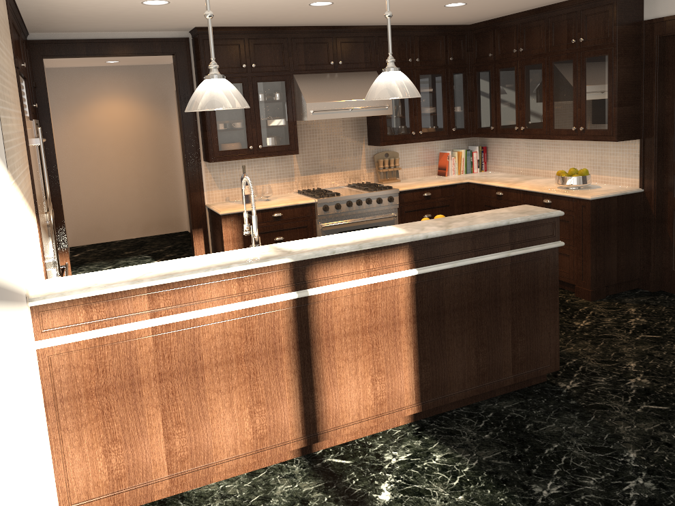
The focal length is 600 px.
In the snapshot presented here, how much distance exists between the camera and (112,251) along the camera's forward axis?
840cm

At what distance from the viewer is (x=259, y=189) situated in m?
6.21

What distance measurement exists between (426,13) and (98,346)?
4.30m

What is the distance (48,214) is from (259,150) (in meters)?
2.04

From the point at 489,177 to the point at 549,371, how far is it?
127 inches

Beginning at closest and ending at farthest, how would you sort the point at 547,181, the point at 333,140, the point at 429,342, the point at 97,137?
the point at 429,342 → the point at 547,181 → the point at 333,140 → the point at 97,137

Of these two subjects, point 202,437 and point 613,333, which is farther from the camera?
point 613,333

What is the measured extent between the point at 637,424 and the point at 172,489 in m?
2.43

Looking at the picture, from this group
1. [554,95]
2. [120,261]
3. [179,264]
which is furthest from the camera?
[120,261]

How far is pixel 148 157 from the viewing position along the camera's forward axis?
906cm

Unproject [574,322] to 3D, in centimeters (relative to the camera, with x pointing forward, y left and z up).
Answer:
(478, -185, -54)

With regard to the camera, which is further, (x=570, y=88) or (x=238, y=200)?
(x=238, y=200)

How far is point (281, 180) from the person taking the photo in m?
6.29

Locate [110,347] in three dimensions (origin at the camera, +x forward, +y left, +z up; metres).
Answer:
(2.66, 0.99, -0.41)

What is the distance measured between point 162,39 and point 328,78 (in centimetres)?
163

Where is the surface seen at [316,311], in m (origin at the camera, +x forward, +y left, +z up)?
(3.04, 0.11, -0.29)

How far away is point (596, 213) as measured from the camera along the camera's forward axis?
509 cm

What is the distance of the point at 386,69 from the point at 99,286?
1.83 metres

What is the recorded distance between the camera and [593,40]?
16.6 feet

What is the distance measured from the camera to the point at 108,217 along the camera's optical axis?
29.5 ft

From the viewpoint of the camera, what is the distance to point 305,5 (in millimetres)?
4574

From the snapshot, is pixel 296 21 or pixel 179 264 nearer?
pixel 179 264

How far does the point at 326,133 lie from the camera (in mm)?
6394
